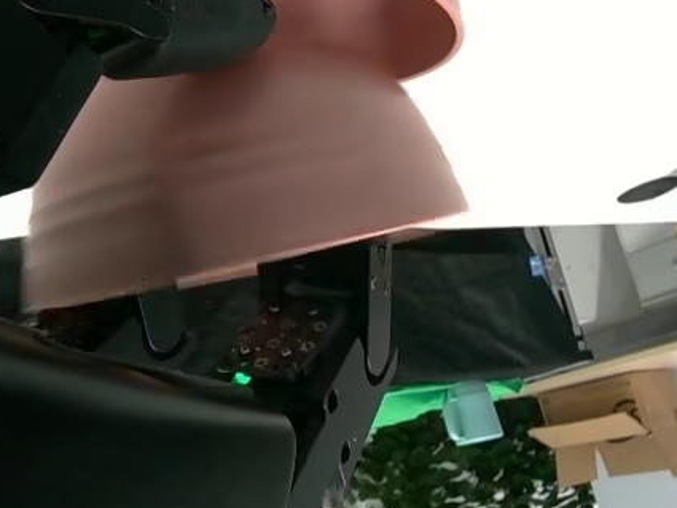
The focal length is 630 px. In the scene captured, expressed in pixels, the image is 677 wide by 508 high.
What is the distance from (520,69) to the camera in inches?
15.59

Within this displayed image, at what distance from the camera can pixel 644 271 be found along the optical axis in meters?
1.839

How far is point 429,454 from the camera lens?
370.1 cm

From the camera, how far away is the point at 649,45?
1.289 feet

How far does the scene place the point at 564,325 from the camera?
1.061 m

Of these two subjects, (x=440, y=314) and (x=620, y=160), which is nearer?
(x=620, y=160)

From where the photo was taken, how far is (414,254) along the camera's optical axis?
3.148ft

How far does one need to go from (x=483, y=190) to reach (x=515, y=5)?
0.237 metres

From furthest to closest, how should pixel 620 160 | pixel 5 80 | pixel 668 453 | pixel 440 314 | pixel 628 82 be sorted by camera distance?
pixel 668 453, pixel 440 314, pixel 620 160, pixel 628 82, pixel 5 80

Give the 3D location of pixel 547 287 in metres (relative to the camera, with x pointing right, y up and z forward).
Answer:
(0.348, -0.056, 1.065)

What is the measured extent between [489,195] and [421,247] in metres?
0.394

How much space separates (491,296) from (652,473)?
4.603 ft

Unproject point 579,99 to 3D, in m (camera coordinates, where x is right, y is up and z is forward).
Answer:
(0.165, 0.106, 0.437)

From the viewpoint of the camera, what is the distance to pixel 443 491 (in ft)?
11.936

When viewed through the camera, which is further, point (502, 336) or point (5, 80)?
point (502, 336)

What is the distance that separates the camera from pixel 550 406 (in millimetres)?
2120

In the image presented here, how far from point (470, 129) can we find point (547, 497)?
11.421ft

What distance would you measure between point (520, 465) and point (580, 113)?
10.635 ft

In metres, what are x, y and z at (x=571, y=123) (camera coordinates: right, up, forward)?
(0.170, 0.096, 0.466)

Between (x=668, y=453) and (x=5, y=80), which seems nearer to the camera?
(x=5, y=80)

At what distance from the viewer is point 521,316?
1024mm

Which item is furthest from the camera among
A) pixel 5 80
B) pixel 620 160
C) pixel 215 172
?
pixel 620 160

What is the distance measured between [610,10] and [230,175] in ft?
1.047
